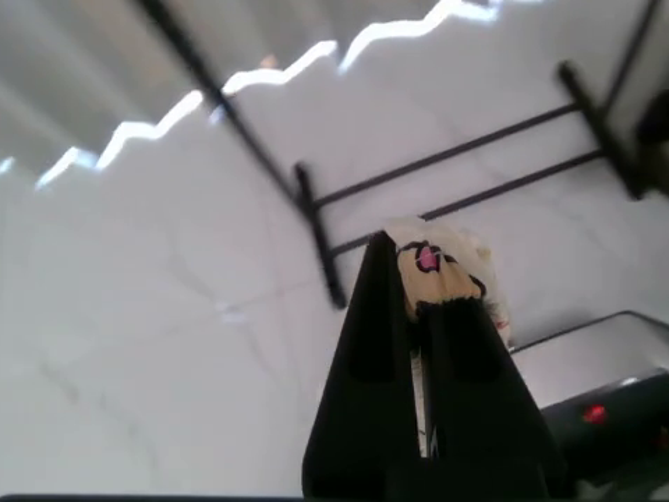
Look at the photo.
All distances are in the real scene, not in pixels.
Query: Distance from pixel (566,233) to pixel (38,338)? A rough figure will do. Say it as you would aloud.
Result: one hundred thirty-two centimetres
Query: Distance from pixel (393,149) to pixel (233,177)? A rough figure will do. Say it as you would aloud.
Result: forty-four centimetres
Query: Distance from pixel (56,201) to pixel (491,209)? A rough figure will do. Say it as you would aloud.
Result: one hundred twenty-one centimetres
Query: Are the camera and pixel (491,209) separated by more than 230 centimetres? Yes or no?
Result: no
Query: Answer this for the image: pixel (56,201) closer to the camera than pixel (566,233)? Yes or no?
Result: no
Query: What's the camera depth reading for pixel (233,177)? A rough figure will do. Say it as you would aloud.
Result: one hundred twenty-five centimetres
